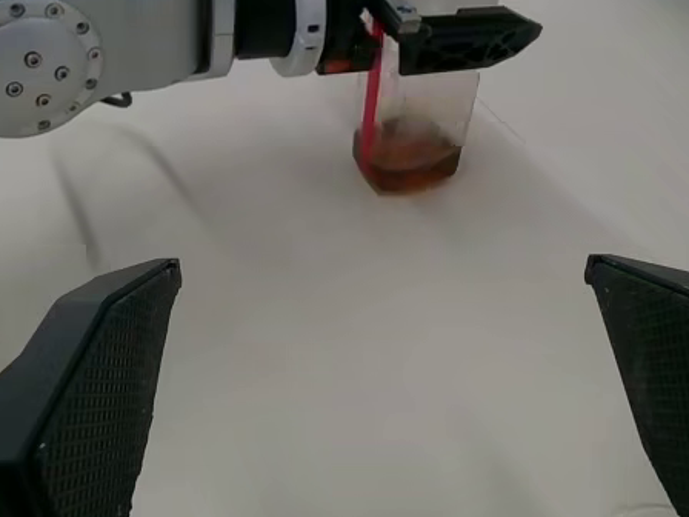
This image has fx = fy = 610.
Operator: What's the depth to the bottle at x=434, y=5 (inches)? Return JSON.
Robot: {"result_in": 10.9}
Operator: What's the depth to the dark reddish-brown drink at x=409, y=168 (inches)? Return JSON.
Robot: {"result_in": 13.8}
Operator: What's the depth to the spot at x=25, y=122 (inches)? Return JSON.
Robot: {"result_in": 8.8}
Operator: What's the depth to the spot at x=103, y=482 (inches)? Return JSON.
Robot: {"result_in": 2.8}
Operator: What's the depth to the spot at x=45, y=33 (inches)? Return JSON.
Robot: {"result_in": 8.2}
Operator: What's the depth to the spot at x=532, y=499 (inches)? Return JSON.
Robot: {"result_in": 9.9}
